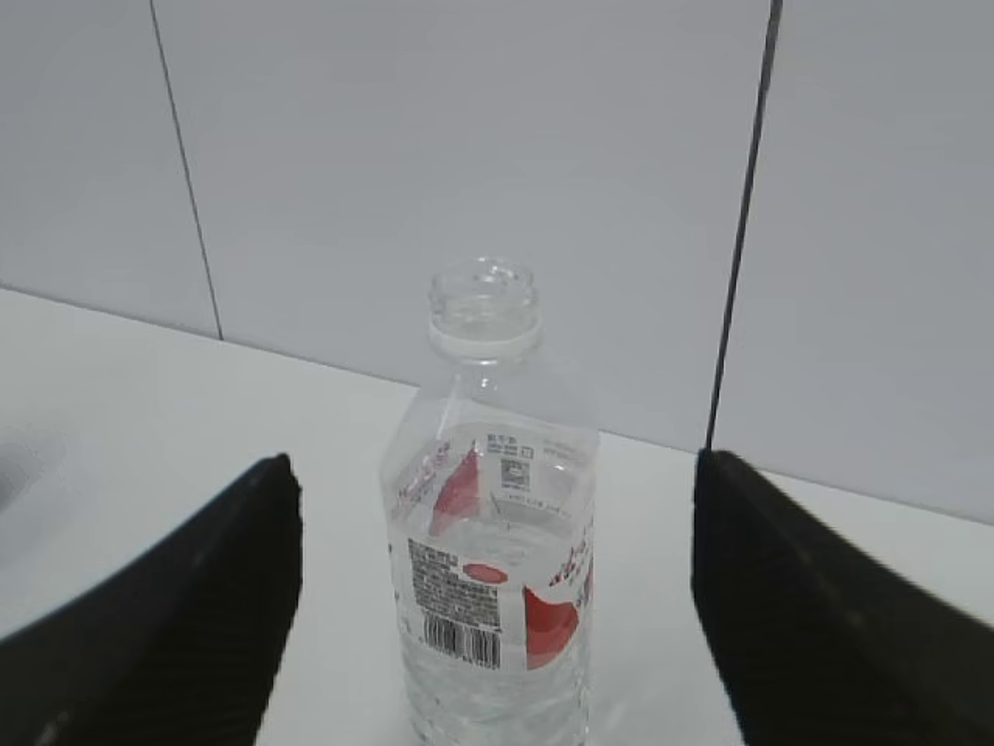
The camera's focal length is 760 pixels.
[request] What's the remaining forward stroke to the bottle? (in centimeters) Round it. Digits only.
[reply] 9
